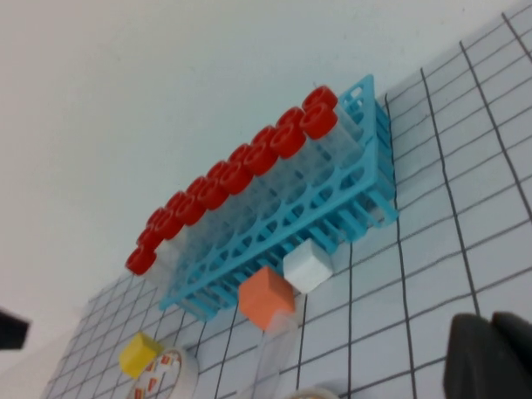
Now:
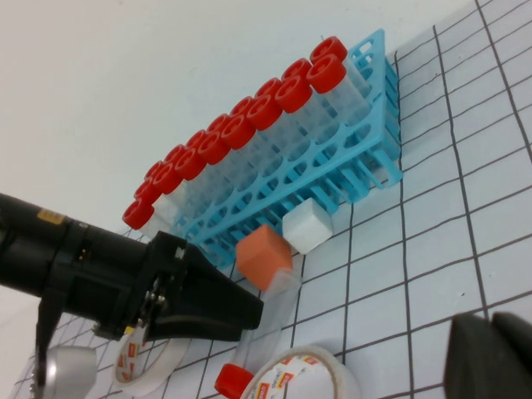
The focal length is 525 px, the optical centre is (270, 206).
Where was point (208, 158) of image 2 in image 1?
[208, 204]
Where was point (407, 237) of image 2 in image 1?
[406, 274]
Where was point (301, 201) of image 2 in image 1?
[300, 242]
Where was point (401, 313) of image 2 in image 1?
[404, 351]
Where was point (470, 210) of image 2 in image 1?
[466, 247]
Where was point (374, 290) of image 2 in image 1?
[376, 329]
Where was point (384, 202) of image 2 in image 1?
[381, 241]
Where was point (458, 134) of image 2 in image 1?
[450, 173]
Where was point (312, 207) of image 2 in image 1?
[311, 247]
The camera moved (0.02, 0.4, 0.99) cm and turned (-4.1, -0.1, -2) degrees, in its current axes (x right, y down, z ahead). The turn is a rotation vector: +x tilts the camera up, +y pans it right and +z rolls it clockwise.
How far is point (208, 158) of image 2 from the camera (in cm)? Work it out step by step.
Match in image 1: (208, 204)
Lens distortion: small
Without the rotation = (208, 204) rotated by (4.1, 0.1, 2) degrees = (210, 164)
Disparity in y = 164 - 158 = 6 px, too small to triangulate
Depth by eye ~ 46.0 cm
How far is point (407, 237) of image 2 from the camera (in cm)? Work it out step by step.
Match in image 1: (406, 274)
Lens distortion: small
Without the rotation = (406, 274) rotated by (4.1, 0.1, 2) degrees = (404, 241)
Disparity in y = 241 - 237 = 4 px, too small to triangulate
Depth by eye ~ 36.7 cm
